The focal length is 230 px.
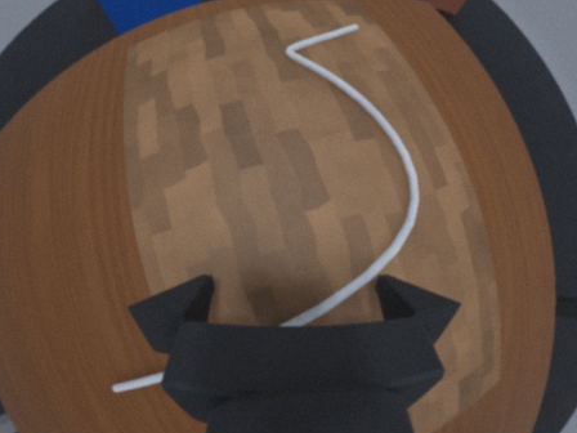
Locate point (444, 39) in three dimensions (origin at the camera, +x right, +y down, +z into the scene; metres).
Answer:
(0.216, -0.249, 0.208)

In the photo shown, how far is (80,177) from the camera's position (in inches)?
5.95

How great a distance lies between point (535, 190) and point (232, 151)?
0.359 meters

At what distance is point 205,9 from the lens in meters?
0.190

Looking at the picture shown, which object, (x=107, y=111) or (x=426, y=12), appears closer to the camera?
(x=107, y=111)

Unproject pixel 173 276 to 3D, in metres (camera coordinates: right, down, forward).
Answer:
(-0.079, 0.040, 0.144)

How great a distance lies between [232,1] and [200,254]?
28.8 centimetres

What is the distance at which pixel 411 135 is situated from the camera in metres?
0.171

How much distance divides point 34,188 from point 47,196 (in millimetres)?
36

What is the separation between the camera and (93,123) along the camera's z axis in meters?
0.160

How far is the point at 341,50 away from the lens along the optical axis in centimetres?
18.3

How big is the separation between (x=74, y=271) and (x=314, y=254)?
20.4cm

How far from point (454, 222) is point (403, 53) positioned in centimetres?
18.6

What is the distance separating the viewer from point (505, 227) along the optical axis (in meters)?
0.168

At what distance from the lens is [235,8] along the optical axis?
0.626ft

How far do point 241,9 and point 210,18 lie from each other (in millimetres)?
36

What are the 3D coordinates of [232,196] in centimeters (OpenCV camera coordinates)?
(-3.8, -1.4, 15.4)

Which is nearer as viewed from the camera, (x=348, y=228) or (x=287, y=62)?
(x=348, y=228)

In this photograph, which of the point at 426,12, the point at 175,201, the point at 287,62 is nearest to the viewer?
the point at 175,201

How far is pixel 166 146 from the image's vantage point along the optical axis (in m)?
0.158

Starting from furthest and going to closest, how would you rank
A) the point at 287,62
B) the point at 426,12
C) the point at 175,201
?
the point at 426,12 → the point at 287,62 → the point at 175,201

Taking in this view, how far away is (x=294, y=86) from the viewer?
172 millimetres

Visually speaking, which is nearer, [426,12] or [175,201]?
[175,201]
